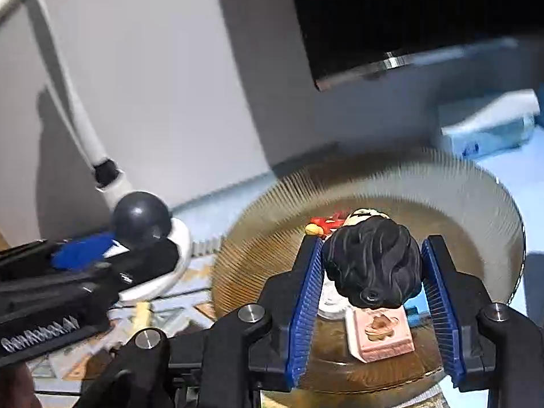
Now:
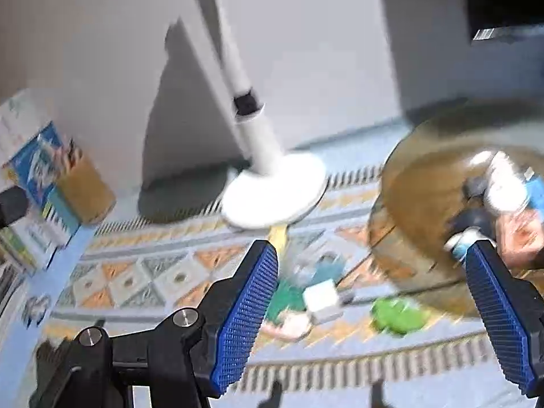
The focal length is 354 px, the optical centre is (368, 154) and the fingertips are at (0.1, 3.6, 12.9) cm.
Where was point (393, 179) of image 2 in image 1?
[244, 250]
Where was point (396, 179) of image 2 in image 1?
[247, 250]
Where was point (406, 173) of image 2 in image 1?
[259, 243]
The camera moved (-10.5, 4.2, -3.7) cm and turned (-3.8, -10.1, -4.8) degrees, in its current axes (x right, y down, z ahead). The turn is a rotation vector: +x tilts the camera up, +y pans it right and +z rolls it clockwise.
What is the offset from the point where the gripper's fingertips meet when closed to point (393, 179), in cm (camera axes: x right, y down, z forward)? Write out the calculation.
Same point in image 1: (244, 250)
Lens distortion: too large to triangulate
Depth ≈ 37.1 cm
Right of the camera = (x − centre x) × depth / focal length = (393 − 368) × 37.1 / 354 = 2.6 cm
Down from the camera = (y − centre y) × depth / focal length = (179 − 154) × 37.1 / 354 = 2.6 cm
From the fingertips = (right, down, depth) − fingertips = (2.6, 2.6, 37.1) − (0.1, 3.6, 12.9) = (2.5, -1.0, 24.2) cm
Between the fingers? no
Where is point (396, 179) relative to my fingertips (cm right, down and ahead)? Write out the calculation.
Same point in image 1: (247, 250)
Lens distortion: too large to triangulate
Depth ≈ 37.3 cm
Right of the camera = (x − centre x) × depth / focal length = (396 − 368) × 37.3 / 354 = 3.0 cm
Down from the camera = (y − centre y) × depth / focal length = (179 − 154) × 37.3 / 354 = 2.6 cm
From the fingertips = (right, down, depth) − fingertips = (3.0, 2.6, 37.3) − (0.1, 3.6, 12.9) = (2.9, -1.0, 24.4) cm
Between the fingers? no
